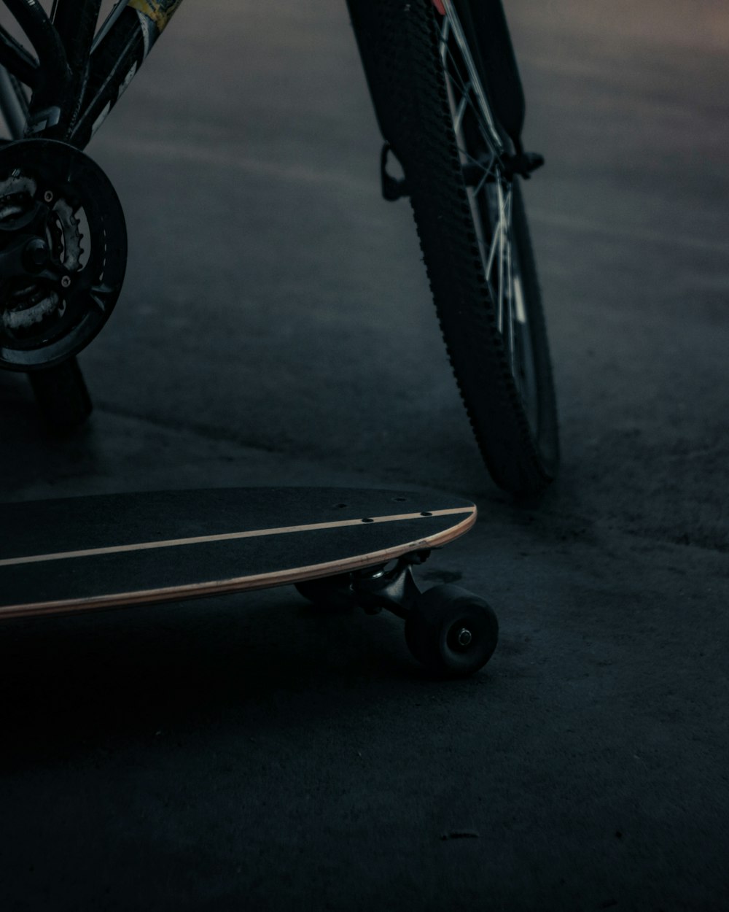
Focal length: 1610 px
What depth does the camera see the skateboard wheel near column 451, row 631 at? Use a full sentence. Measured from the camera, the skateboard wheel near column 451, row 631 is 4 ft away.
